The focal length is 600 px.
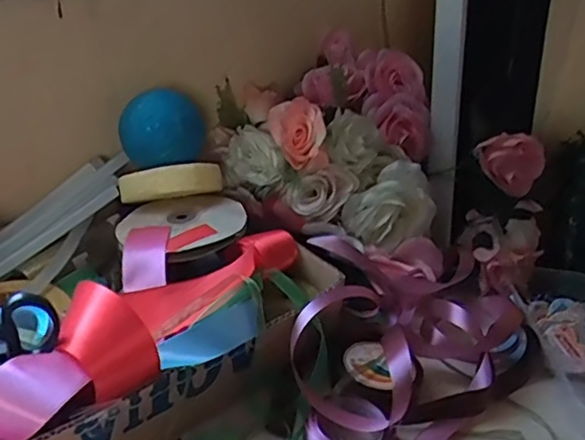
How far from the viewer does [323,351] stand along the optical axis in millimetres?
480

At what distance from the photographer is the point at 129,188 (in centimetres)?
57.5

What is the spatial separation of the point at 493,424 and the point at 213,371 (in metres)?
0.229

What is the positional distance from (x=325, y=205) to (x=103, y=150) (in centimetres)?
23.4

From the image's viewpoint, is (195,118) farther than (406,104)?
No

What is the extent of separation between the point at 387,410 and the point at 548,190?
0.789 meters

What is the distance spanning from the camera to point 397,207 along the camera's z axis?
614mm

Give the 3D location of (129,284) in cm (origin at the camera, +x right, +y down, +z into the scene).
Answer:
(-13.5, 5.3, 49.7)

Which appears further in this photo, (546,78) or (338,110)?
(546,78)

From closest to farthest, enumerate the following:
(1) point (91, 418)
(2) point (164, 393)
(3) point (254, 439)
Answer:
(1) point (91, 418) → (2) point (164, 393) → (3) point (254, 439)

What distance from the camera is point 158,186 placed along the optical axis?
55.7cm

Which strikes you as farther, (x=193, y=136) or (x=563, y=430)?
(x=193, y=136)

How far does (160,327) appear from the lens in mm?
462

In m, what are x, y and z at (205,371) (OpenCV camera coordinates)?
(-0.060, 0.105, 0.418)

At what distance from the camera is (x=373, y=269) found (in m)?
0.587

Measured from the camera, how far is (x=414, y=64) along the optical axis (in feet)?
2.470

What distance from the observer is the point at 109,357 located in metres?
0.363

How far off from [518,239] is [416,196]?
0.210m

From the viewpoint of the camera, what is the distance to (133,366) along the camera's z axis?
37.4 centimetres

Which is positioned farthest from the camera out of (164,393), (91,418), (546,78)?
(546,78)

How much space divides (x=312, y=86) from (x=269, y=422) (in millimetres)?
436

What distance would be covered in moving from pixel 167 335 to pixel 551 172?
829 mm

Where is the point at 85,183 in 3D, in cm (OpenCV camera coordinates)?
(-20.1, -3.5, 58.4)
